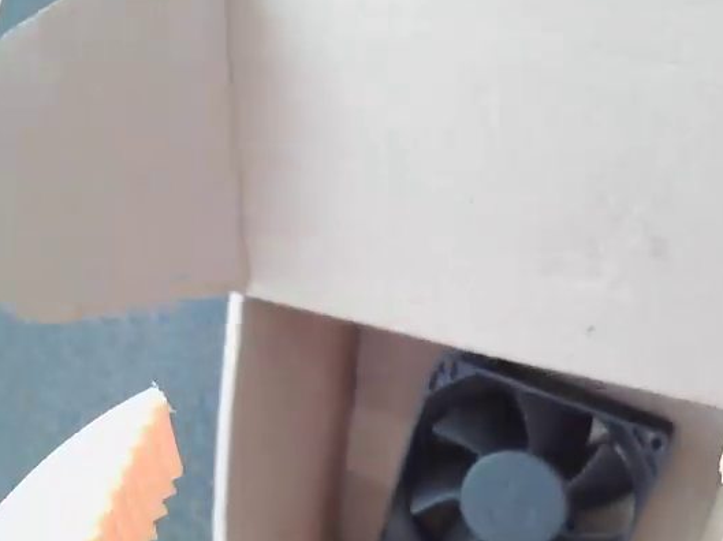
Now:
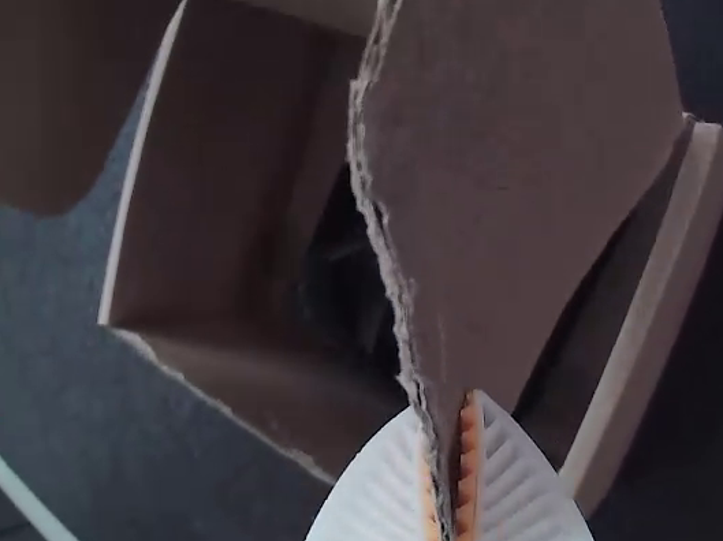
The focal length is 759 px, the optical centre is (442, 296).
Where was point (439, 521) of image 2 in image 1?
out of view
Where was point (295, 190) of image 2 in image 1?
[352, 439]
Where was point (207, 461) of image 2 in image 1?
out of view
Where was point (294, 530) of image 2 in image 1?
out of view
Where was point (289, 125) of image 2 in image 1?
[341, 384]
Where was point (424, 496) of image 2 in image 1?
out of view
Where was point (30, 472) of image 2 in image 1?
out of view
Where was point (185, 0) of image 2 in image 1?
[242, 306]
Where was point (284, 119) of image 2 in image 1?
[337, 382]
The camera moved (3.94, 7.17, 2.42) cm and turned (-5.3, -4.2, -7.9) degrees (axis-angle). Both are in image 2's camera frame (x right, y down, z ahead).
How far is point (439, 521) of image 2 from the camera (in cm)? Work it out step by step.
Match in image 1: out of view, so can't triangulate
Estimated depth ≈ 12.1 cm
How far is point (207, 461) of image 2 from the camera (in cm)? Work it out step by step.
Match in image 1: out of view, so can't triangulate
Estimated depth ≈ 34.1 cm
